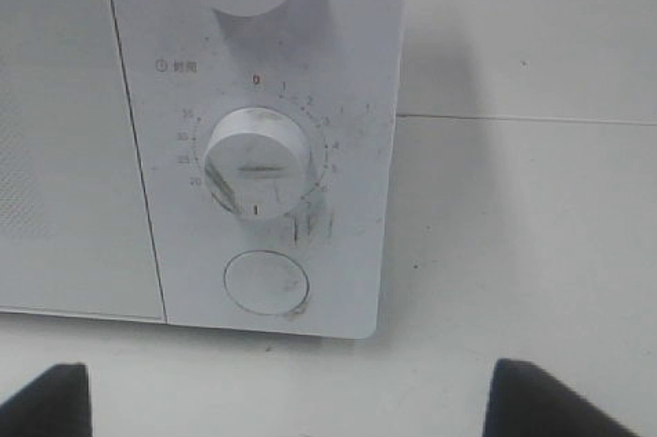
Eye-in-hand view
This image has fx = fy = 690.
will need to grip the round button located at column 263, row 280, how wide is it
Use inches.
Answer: About 1.4 in, judging by the image.
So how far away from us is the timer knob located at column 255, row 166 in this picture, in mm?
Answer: Maybe 232 mm.
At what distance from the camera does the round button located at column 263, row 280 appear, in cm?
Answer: 28.3 cm.
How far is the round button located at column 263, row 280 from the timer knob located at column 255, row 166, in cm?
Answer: It comes to 6.6 cm.
